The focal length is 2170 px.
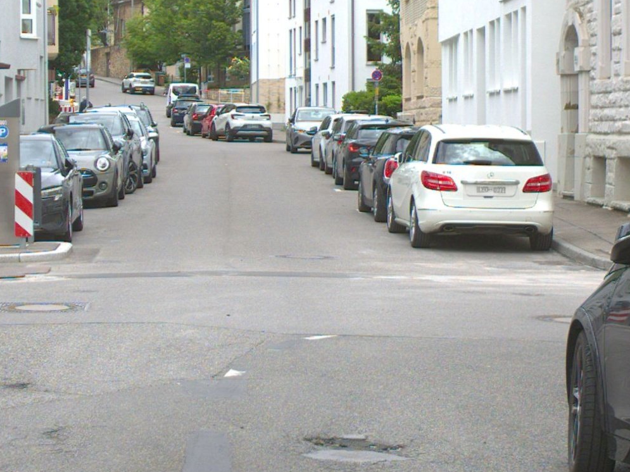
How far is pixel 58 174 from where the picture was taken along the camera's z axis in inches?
996

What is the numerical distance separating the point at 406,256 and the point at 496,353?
33.5 ft

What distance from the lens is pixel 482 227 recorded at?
2683 centimetres

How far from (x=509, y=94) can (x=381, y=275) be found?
82.2ft

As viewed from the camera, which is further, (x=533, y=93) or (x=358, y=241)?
(x=533, y=93)

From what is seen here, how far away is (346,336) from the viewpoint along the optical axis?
16.7 m

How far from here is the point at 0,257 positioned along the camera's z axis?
2479 centimetres

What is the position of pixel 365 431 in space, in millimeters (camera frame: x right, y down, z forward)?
(272, 1042, 11678)

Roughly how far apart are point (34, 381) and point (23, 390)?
0.97ft

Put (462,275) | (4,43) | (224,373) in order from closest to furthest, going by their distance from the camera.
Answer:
1. (224,373)
2. (462,275)
3. (4,43)

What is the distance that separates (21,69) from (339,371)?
41040 mm

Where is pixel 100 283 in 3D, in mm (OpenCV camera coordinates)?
(-2108, 459, 21239)

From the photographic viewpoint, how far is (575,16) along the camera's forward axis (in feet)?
133

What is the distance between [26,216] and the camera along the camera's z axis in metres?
25.2

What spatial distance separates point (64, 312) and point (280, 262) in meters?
6.59

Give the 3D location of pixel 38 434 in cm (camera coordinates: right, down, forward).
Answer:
(-146, 104, 1146)

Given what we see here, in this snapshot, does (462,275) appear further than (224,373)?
Yes

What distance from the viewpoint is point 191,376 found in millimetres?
14017

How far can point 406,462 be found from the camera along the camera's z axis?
35.1 ft

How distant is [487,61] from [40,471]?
141 feet

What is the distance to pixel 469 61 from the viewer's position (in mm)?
56241

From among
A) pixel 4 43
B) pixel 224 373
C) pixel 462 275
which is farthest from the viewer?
pixel 4 43
